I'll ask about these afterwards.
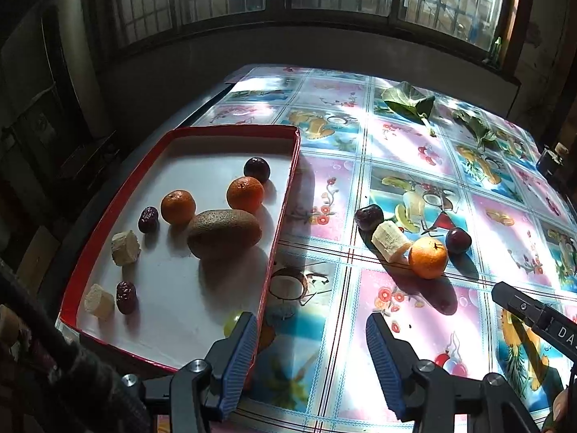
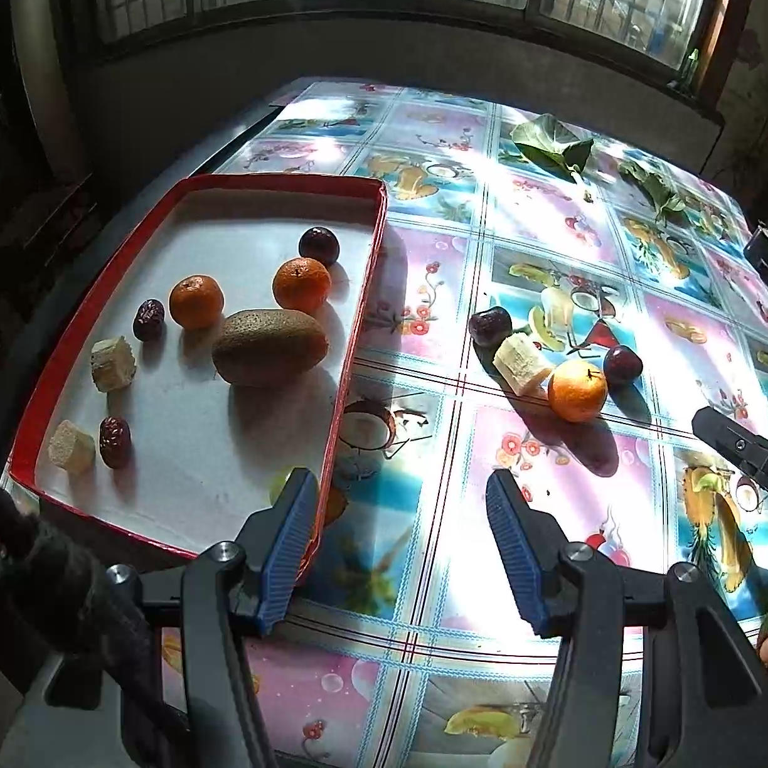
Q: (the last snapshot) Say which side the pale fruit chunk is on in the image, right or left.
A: right
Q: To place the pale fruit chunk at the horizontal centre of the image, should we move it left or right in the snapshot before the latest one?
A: left
